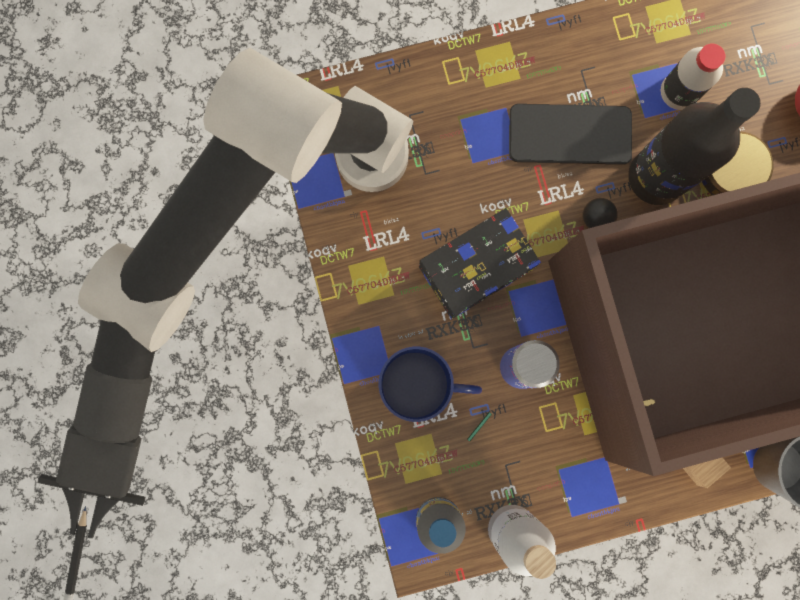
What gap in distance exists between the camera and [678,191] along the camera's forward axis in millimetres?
1105

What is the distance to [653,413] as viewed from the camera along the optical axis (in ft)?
3.788

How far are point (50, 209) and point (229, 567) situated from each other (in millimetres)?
786

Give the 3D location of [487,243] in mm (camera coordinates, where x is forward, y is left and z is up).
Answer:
(1114, -105, 68)

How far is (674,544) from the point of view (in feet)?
5.819

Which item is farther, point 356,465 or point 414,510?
point 356,465

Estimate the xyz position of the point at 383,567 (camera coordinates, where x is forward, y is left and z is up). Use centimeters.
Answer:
(176.8, 3.2, -51.1)

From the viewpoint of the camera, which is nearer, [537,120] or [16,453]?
[537,120]

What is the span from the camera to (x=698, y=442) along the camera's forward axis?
1.007 meters

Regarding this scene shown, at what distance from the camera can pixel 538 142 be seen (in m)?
1.184

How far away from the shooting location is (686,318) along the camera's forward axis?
116.7 cm

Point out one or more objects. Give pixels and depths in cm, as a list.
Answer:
- bottle (693, 76): 110.2 cm

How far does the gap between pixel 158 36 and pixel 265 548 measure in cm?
104.1

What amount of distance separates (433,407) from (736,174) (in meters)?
0.476

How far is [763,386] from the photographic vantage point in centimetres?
115.8

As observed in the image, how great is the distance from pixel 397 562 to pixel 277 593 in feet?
2.318

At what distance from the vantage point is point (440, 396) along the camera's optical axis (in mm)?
1155

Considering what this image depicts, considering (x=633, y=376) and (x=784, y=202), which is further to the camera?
(x=784, y=202)
